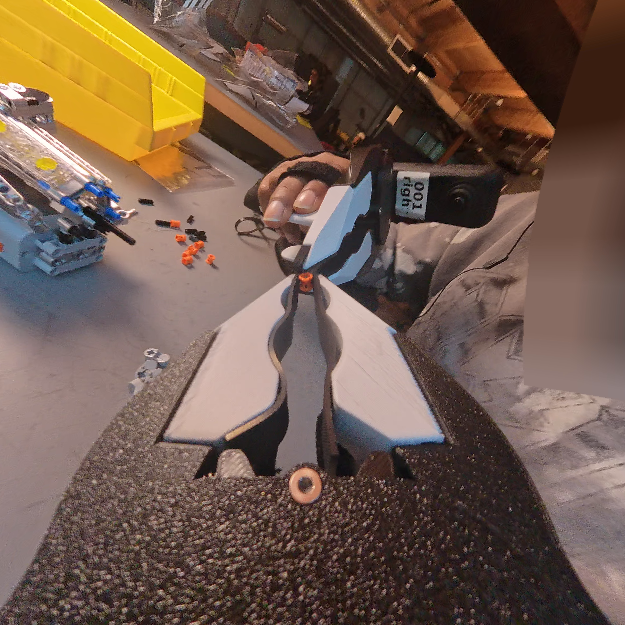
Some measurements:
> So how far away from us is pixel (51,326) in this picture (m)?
0.166
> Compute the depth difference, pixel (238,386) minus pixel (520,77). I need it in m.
-3.168
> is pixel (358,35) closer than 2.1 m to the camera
no
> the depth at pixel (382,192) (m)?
0.221
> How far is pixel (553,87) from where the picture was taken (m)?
3.215
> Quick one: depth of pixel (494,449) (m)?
0.063
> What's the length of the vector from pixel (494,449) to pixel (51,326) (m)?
0.224
